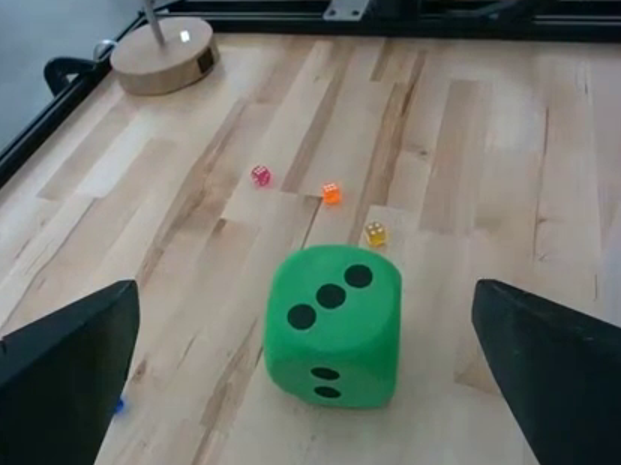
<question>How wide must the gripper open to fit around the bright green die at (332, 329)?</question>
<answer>Close to 7.6 cm.</answer>
